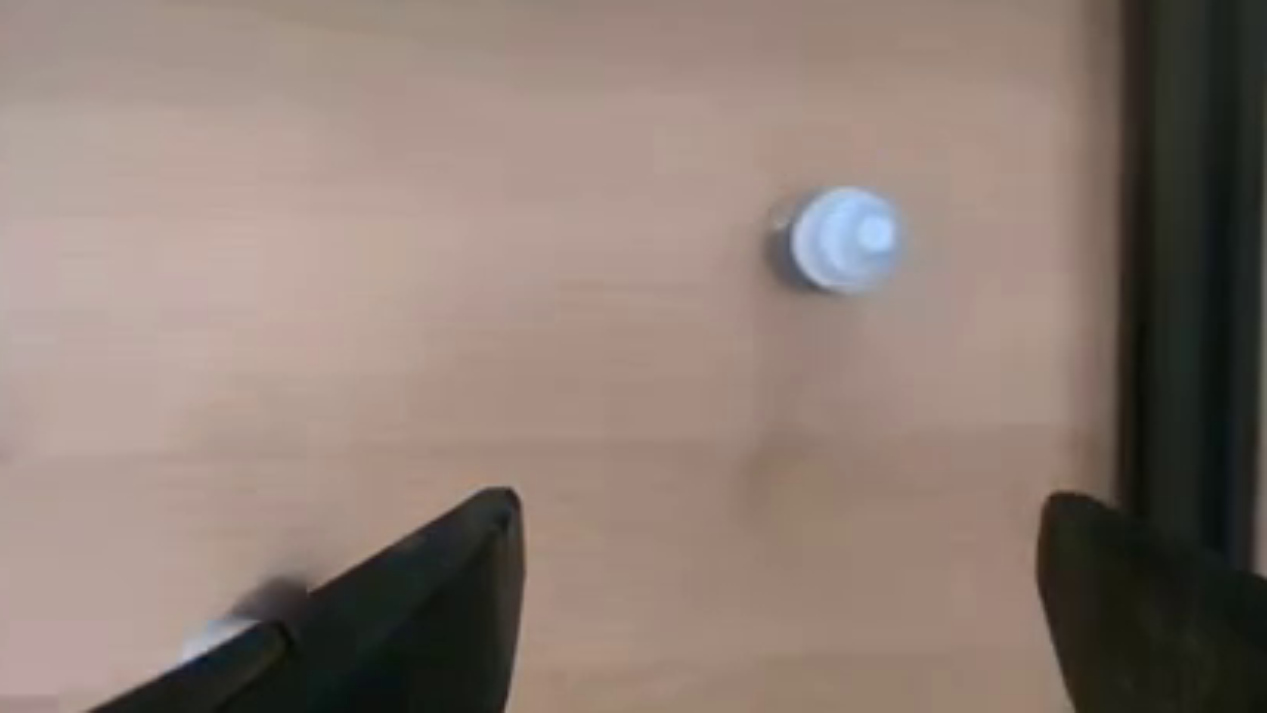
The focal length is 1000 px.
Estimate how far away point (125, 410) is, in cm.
19.2
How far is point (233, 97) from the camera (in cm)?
18.8
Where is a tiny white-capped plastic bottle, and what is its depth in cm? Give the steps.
Pixel: (841, 240)
Edge pixels: (836, 187), (836, 292)
Span in the image = 292 - 187 = 105 px
True span ≈ 1.8 cm
Distance from the camera = focal length * true span / span in the image = 1000 * 1.8 / 105 = 17.1 cm
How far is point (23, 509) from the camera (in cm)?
19.2
